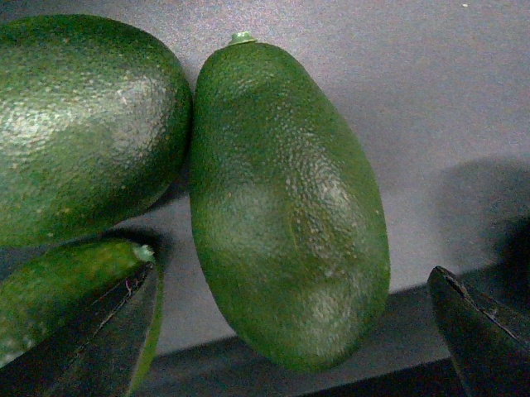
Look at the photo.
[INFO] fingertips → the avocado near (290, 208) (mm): 35
